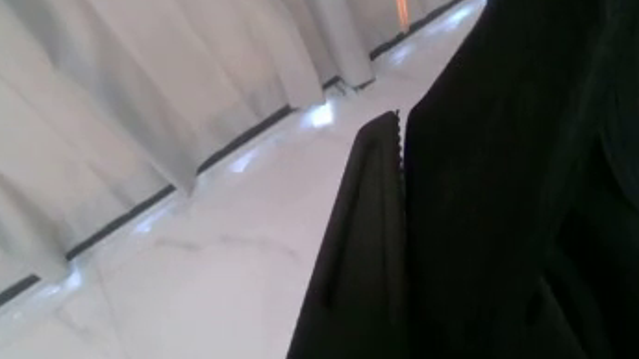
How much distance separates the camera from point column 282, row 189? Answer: 1.53 metres or so.
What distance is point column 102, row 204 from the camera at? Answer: Estimated at 1.58 metres.
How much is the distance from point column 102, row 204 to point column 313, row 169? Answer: Best guess: 0.55 metres.
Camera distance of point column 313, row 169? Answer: Close to 1.53 metres.
